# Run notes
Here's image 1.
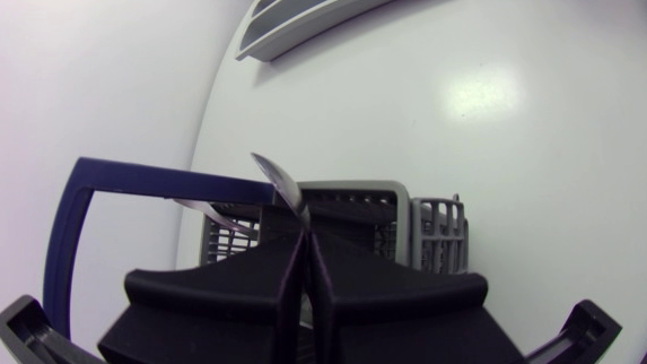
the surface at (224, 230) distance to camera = 17.8 cm
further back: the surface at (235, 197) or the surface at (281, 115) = The surface at (281, 115)
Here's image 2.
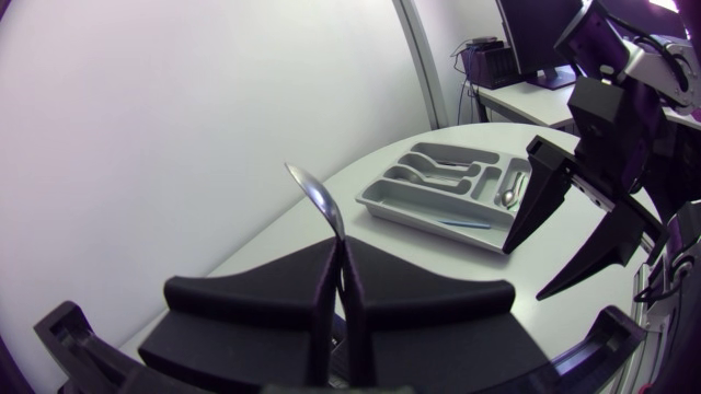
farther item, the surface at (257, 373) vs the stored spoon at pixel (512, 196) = The stored spoon at pixel (512, 196)
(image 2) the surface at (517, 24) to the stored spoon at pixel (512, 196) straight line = 82.7 cm
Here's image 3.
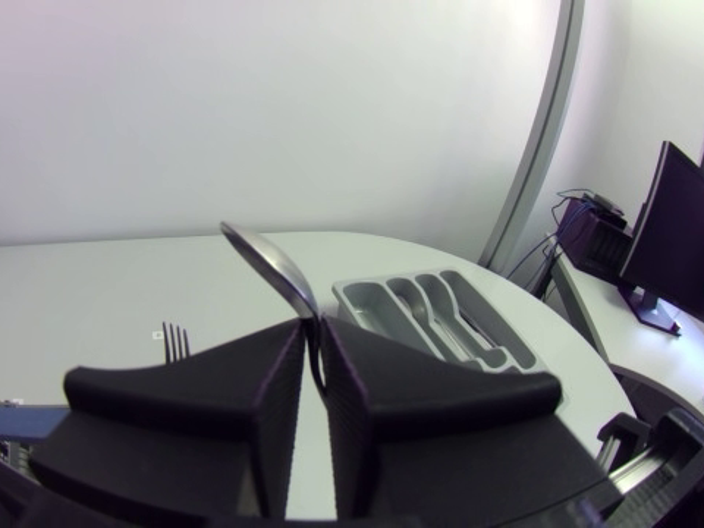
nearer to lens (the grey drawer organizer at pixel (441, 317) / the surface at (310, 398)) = The surface at (310, 398)
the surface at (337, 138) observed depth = 67.5 cm
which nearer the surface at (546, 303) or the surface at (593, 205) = The surface at (593, 205)
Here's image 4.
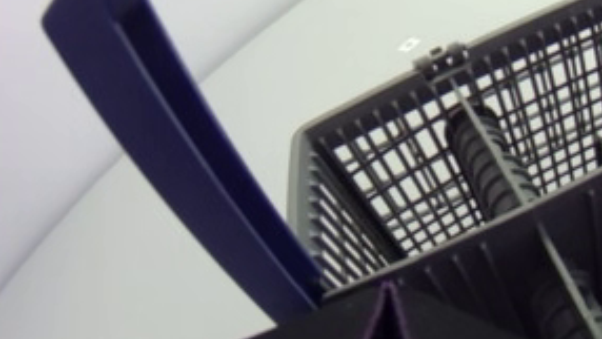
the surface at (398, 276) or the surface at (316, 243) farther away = The surface at (316, 243)
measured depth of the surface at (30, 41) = 49.7 cm
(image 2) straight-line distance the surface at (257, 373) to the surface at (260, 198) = 72.2 cm
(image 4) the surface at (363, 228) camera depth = 18.4 cm
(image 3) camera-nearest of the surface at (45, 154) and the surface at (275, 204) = The surface at (45, 154)
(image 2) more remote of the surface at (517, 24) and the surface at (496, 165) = The surface at (517, 24)
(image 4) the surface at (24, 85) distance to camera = 51.1 cm
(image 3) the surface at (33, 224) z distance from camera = 42.4 cm
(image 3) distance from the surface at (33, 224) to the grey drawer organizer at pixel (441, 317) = 81.7 cm
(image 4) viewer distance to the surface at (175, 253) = 38.1 cm
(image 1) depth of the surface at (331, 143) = 26.8 cm
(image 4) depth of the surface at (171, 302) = 34.2 cm
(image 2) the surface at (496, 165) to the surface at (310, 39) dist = 68.2 cm
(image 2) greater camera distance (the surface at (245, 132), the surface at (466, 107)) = The surface at (466, 107)
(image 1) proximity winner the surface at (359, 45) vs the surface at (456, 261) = The surface at (456, 261)
